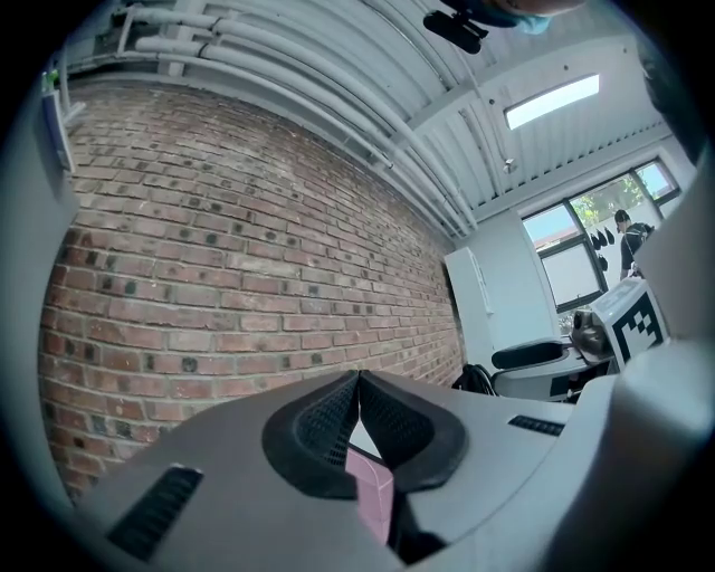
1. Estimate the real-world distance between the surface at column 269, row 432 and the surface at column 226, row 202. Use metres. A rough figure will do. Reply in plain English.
Roughly 0.67 m in a straight line.
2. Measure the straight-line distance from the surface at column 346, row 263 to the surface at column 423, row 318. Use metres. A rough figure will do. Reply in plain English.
I get 0.68 m.
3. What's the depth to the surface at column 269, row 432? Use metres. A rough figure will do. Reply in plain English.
Around 0.04 m.
